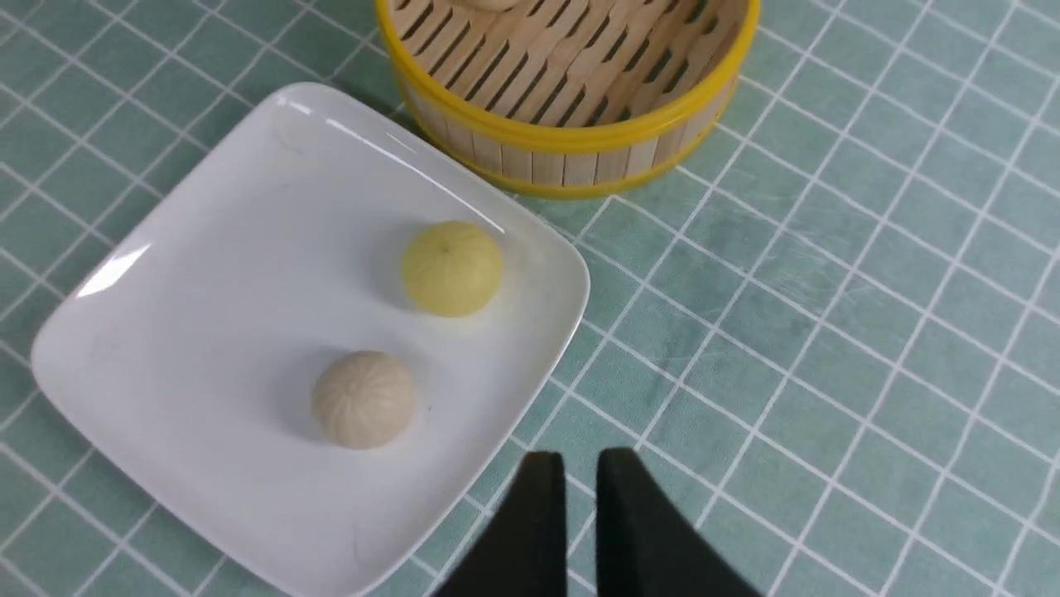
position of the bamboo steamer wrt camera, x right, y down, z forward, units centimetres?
(1.0, -9.4, 40.8)

